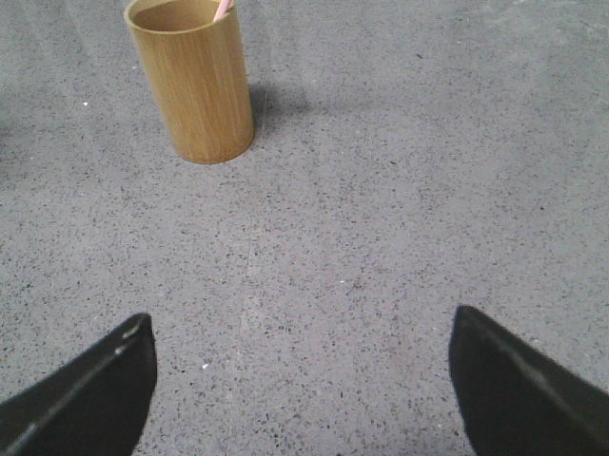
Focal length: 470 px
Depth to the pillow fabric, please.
I don't see any pillow fabric in this image.

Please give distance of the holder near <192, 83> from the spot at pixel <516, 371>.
It comes to 0.331 metres.

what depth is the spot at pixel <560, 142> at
0.431 metres, roughly.

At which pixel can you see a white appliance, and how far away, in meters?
I don't see the white appliance anywhere in the frame.

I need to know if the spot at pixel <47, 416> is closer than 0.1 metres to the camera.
yes

